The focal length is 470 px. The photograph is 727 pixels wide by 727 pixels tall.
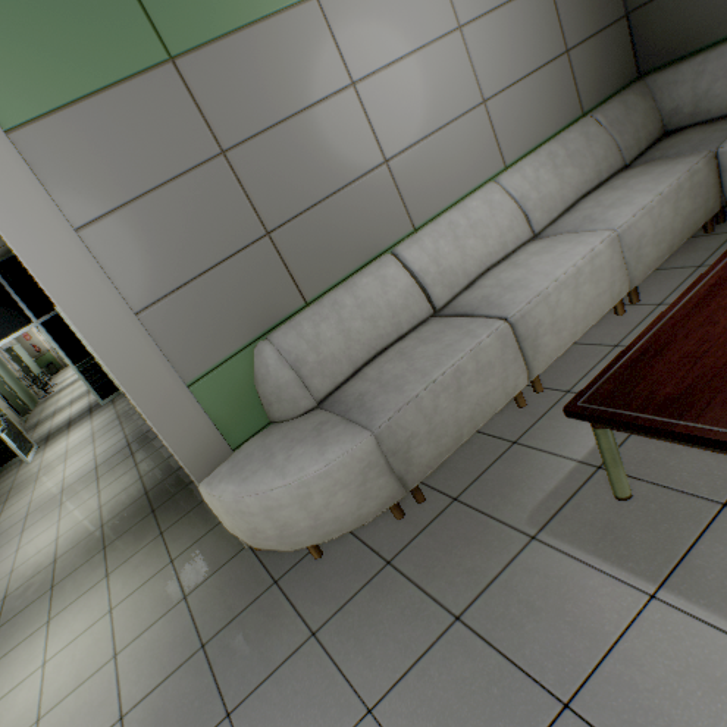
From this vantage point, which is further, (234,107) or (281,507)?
(234,107)

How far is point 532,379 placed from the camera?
9.74ft

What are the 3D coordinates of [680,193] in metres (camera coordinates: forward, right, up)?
(3.51, 2.14, 1.14)

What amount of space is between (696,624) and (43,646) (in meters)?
3.80

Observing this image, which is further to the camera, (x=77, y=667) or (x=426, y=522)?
(x=77, y=667)

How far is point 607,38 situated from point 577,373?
3108mm

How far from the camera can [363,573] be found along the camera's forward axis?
7.73 feet

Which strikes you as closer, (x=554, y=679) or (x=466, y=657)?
(x=554, y=679)

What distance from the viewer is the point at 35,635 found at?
3155 mm

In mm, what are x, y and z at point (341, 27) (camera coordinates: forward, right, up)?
(3041, -154, 2050)

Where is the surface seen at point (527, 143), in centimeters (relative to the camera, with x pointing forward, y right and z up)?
(397, 127, 171)

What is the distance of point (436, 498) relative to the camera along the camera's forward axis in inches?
103

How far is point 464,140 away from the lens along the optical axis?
363 cm

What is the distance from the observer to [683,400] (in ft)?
5.68

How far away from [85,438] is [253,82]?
704cm

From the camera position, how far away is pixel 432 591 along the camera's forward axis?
209 centimetres

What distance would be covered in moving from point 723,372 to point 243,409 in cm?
233

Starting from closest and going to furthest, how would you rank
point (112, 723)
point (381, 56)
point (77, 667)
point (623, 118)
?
point (112, 723), point (77, 667), point (381, 56), point (623, 118)

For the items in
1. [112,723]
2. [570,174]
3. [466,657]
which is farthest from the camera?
[570,174]

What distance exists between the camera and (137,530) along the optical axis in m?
3.86

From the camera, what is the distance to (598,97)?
434 centimetres

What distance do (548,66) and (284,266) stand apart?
2.77 m

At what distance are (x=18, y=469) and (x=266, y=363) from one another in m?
8.11
